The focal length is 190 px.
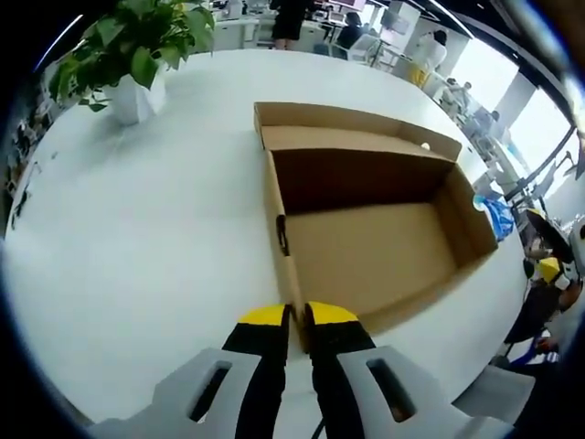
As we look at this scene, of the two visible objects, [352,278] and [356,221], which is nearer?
[352,278]

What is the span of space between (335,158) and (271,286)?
0.14m

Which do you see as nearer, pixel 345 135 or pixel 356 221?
pixel 356 221

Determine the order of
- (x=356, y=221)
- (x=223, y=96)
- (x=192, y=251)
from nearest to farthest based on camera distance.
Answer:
(x=192, y=251)
(x=356, y=221)
(x=223, y=96)

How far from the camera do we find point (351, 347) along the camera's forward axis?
0.209ft

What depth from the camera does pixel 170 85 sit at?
1.176 feet

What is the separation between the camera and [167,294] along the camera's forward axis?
0.16m

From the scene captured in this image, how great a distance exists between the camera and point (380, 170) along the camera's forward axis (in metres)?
0.20

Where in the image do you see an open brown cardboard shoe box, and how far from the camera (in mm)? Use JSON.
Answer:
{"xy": [366, 247], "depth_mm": 209}

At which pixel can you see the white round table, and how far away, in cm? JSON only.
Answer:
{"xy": [137, 238], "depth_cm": 17.6}

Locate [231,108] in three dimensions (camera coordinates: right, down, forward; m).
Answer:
(-0.134, -0.215, 0.319)

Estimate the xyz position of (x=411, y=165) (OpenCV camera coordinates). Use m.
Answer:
(0.137, -0.063, 0.202)

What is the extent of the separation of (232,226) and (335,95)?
0.42 metres

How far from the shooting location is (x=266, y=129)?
0.26 metres

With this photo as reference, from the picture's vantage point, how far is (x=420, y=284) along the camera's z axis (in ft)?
0.63

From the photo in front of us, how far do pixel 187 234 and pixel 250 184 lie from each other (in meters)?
0.10

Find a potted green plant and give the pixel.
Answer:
[128,55]

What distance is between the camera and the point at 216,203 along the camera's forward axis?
0.22 metres

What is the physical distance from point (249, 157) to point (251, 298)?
18.9 centimetres

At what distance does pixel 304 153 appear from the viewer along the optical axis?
15.7 cm
